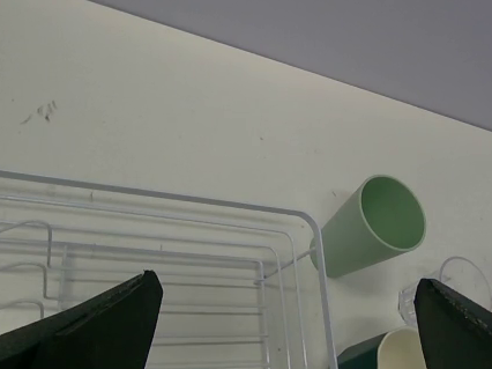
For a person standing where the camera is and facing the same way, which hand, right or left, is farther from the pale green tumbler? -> left
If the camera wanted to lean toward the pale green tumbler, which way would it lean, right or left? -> right
